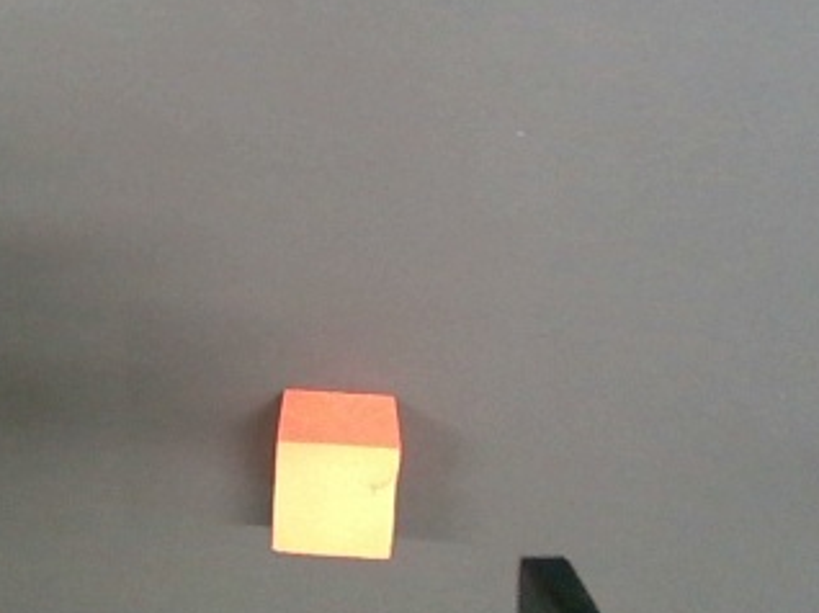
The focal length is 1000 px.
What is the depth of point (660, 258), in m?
0.513
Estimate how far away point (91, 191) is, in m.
0.521
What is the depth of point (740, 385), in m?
0.528
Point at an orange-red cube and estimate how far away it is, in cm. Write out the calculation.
Position in the image: (336, 472)
Edge pixels: (331, 558), (342, 393)
Apparent size = sqrt((342 - 331)^2 + (558 - 393)^2) = 165 px
Physical size: about 8.4 cm
Distance from the camera = focal length * physical size / apparent size = 1000 * 8.4 / 165 = 50.9 cm
